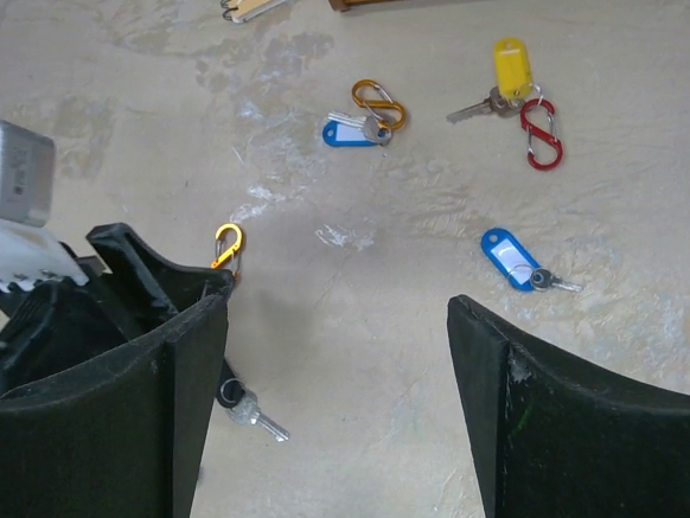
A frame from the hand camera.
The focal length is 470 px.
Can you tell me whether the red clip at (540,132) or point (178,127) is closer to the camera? the red clip at (540,132)
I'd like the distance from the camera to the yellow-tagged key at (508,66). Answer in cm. about 33.2 centimetres
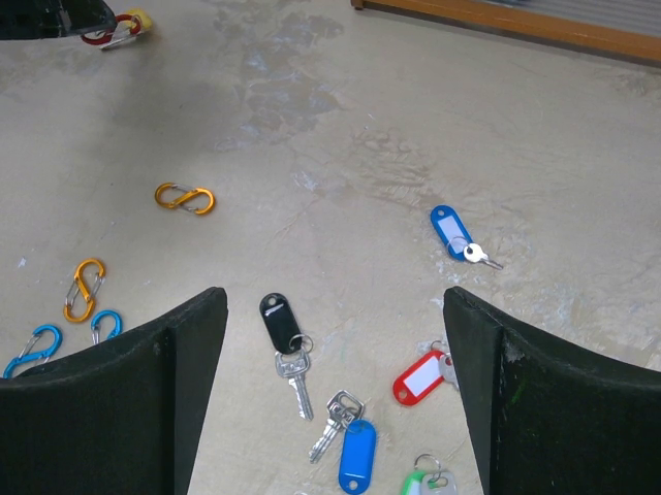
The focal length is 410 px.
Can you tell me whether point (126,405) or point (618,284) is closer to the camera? point (126,405)
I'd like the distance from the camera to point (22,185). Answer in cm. about 35.0 centimetres
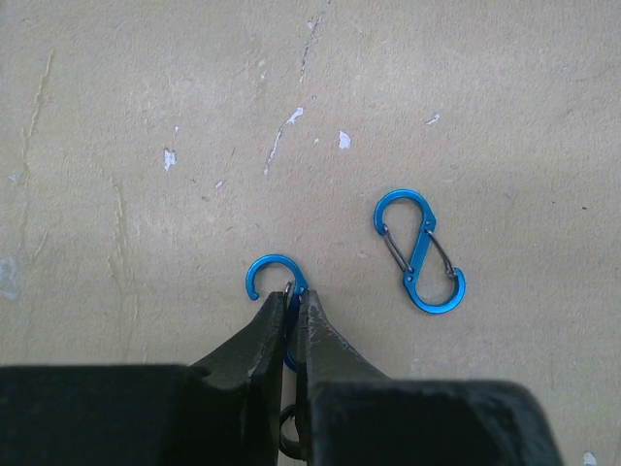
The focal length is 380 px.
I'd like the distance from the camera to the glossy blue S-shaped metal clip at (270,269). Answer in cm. about 15.3 centimetres
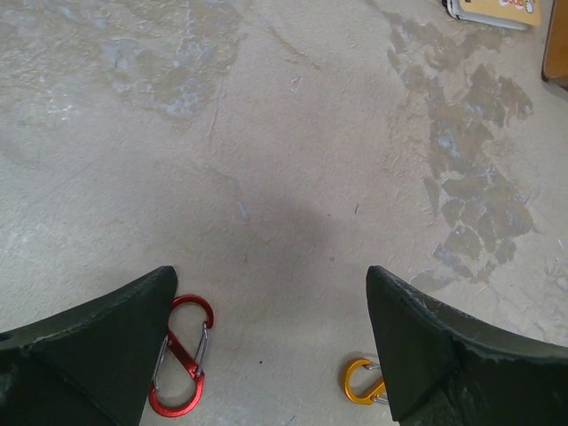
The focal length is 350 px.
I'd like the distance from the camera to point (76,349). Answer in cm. about 7.8 centimetres
